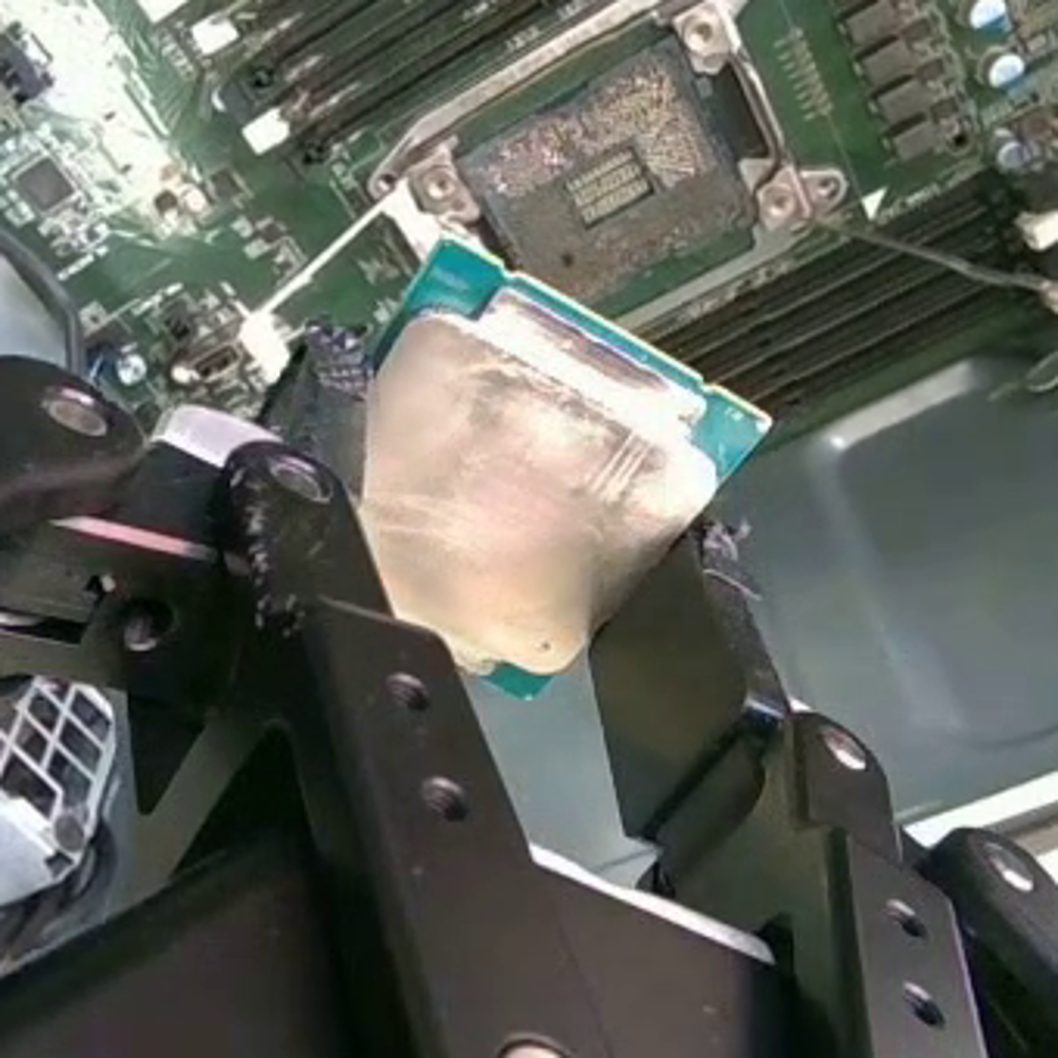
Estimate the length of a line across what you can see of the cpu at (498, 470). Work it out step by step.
Actual size ≈ 4.1 cm
Edges: (367, 394), (655, 561)
Size in the image = √((655 − 367)² + (561 − 394)²) = 333 px
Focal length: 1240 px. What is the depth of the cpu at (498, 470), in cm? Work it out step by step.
Distance from the camera = focal length × actual size ÷ size in the image = 1240 × 4.1 ÷ 333 = 15.3 cm
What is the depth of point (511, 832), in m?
0.080
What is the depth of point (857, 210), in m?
0.308
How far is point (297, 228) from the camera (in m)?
0.315
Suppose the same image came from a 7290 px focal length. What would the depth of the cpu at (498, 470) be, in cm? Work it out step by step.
Distance from the camera = focal length × actual size ÷ size in the image = 7290 × 4.1 ÷ 333 = 89.8 cm
